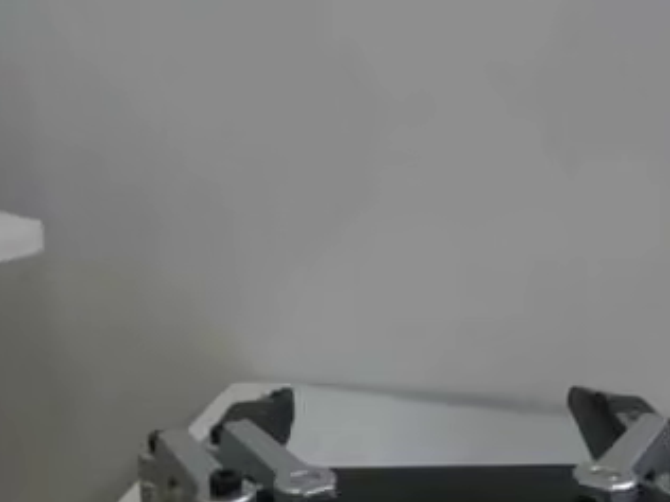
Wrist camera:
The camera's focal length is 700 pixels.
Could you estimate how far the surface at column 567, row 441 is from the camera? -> Roughly 0.623 metres.
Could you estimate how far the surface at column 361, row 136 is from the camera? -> Roughly 0.666 metres.
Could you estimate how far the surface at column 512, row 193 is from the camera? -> Roughly 0.641 metres.
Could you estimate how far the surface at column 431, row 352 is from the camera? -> Roughly 0.704 metres.
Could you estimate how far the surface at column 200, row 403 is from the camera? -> Roughly 0.793 metres.
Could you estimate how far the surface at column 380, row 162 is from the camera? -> Roughly 0.668 metres.
